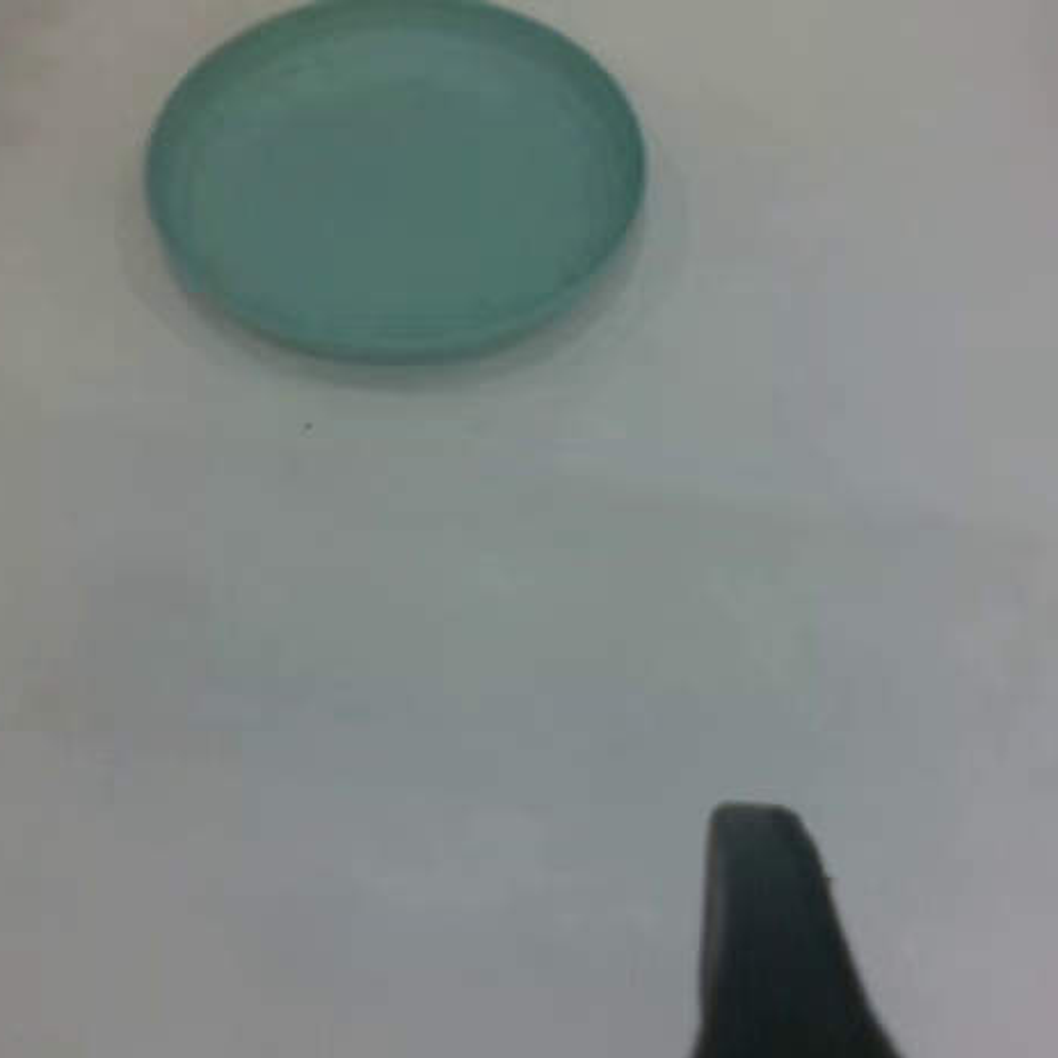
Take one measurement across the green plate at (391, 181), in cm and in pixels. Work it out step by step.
True span ≈ 20.6 cm
Edge pixels: (147, 180), (643, 180)
Span in pixels = 643 - 147 = 496 px
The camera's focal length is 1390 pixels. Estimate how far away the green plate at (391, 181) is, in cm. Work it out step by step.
Distance from the camera = focal length * true span / span in pixels = 1390 * 20.6 / 496 = 57.7 cm
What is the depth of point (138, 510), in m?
0.509
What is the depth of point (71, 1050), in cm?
41.2
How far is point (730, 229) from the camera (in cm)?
58.5
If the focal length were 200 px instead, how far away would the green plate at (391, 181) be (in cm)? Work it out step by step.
Distance from the camera = focal length * true span / span in pixels = 200 * 20.6 / 496 = 8.3 cm
